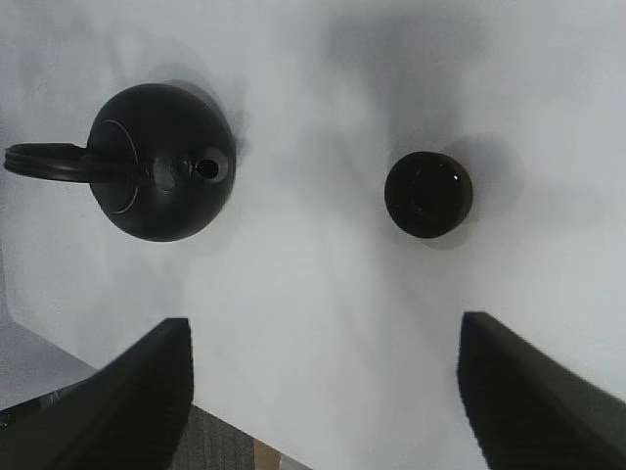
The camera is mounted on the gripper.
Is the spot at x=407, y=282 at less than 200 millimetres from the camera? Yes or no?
No

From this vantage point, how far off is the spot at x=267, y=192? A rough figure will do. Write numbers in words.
Four hundred thirty-one millimetres

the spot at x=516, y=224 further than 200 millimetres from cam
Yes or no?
Yes

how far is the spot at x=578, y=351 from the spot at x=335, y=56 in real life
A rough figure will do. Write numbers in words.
Two hundred sixty-five millimetres

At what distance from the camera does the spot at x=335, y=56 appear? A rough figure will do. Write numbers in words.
Three hundred eighty-two millimetres

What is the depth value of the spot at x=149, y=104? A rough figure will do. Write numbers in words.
Three hundred sixty-seven millimetres

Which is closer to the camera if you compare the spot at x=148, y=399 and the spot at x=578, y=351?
The spot at x=148, y=399

